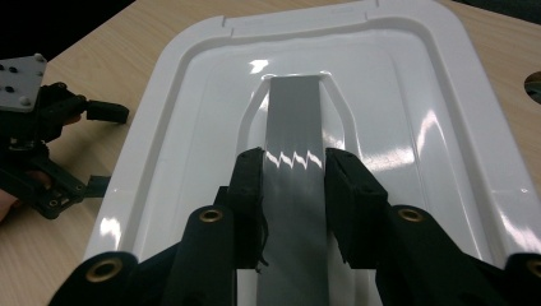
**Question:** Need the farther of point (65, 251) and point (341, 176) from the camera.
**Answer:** point (65, 251)

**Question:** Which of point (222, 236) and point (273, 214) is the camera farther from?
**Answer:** point (273, 214)

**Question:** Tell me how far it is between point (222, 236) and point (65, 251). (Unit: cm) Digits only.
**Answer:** 28.0

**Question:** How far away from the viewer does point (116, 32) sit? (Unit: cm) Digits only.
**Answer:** 42.0

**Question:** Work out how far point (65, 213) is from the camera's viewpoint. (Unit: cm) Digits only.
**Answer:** 28.1

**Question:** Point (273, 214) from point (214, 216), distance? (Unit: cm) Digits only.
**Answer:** 2.7

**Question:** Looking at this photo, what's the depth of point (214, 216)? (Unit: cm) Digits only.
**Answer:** 7.2

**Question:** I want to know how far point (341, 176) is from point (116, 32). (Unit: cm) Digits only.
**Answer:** 46.3

